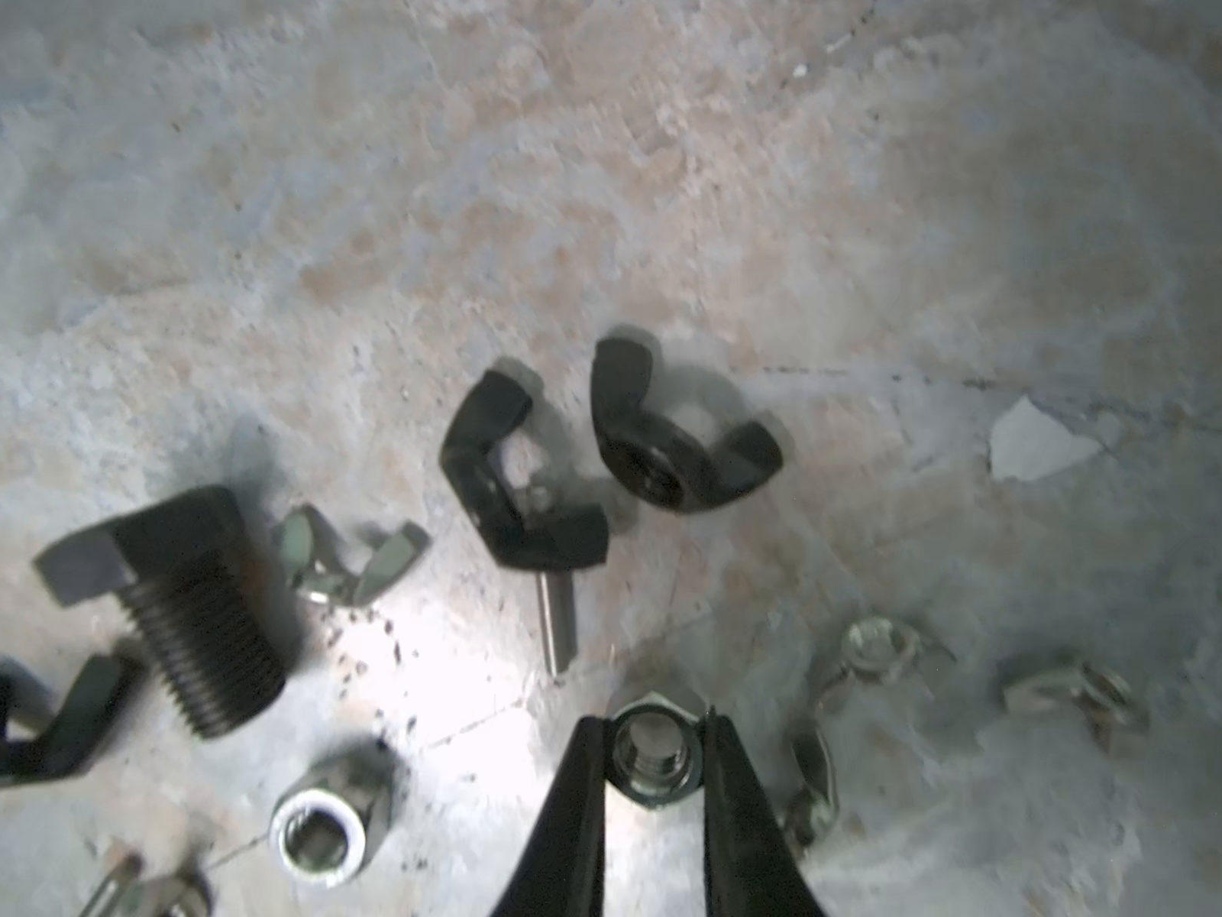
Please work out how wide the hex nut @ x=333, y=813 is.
20 mm
